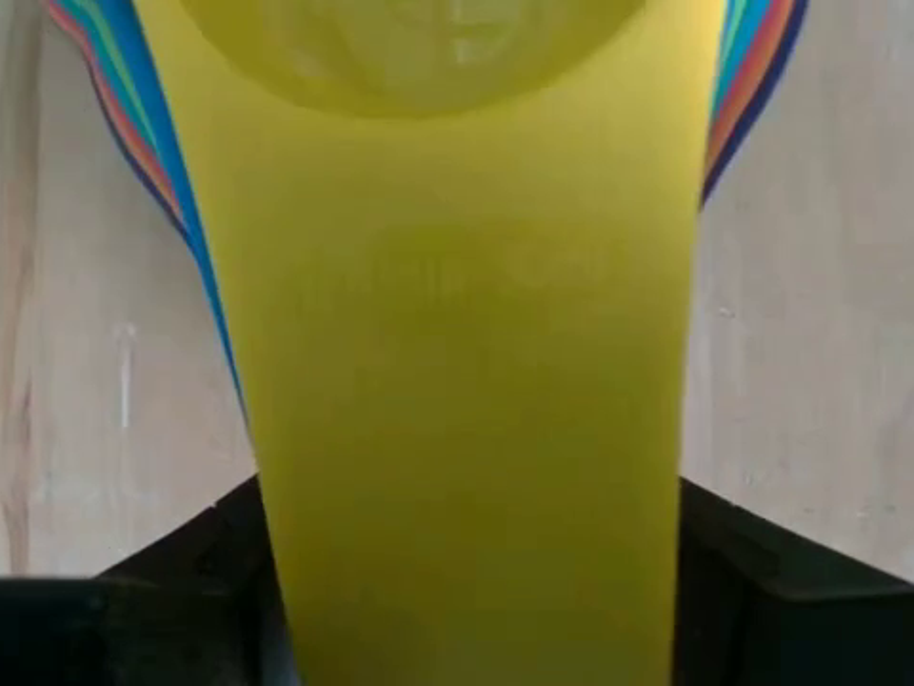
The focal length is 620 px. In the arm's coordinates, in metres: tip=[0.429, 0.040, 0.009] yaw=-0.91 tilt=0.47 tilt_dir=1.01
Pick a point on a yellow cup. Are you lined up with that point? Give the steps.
Yellow cup: pixel (461, 439)
Spot straight below the gripper: (446, 452)
Offset right in the picture ~ 0.005 m
Offset up in the picture ~ 0.006 m
Picture right, in the arm's axes = (cos(yaw), sin(yaw)) = (cos(-0.91), sin(-0.91)) = (0.614, -0.790)
Picture up, in the arm's axes = (-sin(yaw), cos(yaw)) = (0.790, 0.614)
Move = offset right * picture right + offset up * picture up = 0.005 * (0.614, -0.790) + 0.006 * (0.790, 0.614) = (0.008, 0.000) m
New position = tip + move = (0.429, 0.040) + (0.008, 0.000) = (0.437, 0.040) m
Length of the move = sqrt(0.008**2 + 0.000**2) = 0.008 m
Lined up (within 0.02 m)? 0.008 < 0.02, so yes
